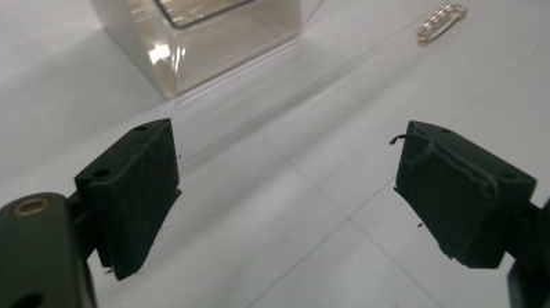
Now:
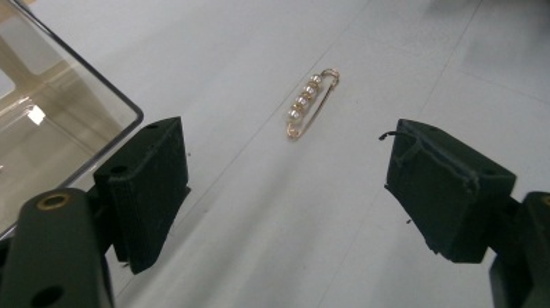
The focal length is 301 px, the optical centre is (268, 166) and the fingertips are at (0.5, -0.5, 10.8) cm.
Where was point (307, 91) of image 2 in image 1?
[439, 13]
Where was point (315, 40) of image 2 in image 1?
out of view
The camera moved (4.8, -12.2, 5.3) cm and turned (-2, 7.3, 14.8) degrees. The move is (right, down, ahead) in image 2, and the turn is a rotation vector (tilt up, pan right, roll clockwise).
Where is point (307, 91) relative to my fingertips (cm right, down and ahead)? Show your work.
Same point in image 1: (439, 13)
Lens distortion: small
Corrected for the turn = (439, 13) rotated by (2, -7.3, -14.8) degrees = (351, -25)
Shift in y = -25 − 91 = -116 px
Pixels from centre = -25 − 166 = -191 px
Depth = (focal length × move down − pixels from centre × move ahead) / shift = (301 × (-12.2) − (-191) × 5.3) / (-116) = (-3672.2 − (-1012.3)) / (-116) = -2659.9 / (-116) = 22.9 cm
Right of the camera = (x − centre x) × depth / focal length = (307 − 268) × 22.9 / 301 = 3.0 cm
Down from the camera = (y − centre y) × depth / focal length = (91 − 166) × 22.9 / 301 = -5.7 cm
From the fingertips = (right, down, depth) − fingertips = (3.0, -5.7, 22.9) − (0.5, -0.5, 10.8) = (2.5, -5.2, 12.1) cm
Between the fingers? no
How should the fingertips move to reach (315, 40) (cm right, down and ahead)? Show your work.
Same point in image 1: out of view, so can't triangulate
Depth ≈ 27.0 cm
Right of the camera = (x − centre x) × depth / focal length = (315 − 268) × 27.0 / 301 = 4.2 cm
Down from the camera = (y − centre y) × depth / focal length = (40 − 166) × 27.0 / 301 = -11.3 cm
From the fingertips = (right, down, depth) − fingertips = (4.2, -11.3, 27.0) − (0.5, -0.5, 10.8) = (3.7, -10.8, 16.2) cm
Between the fingers? no
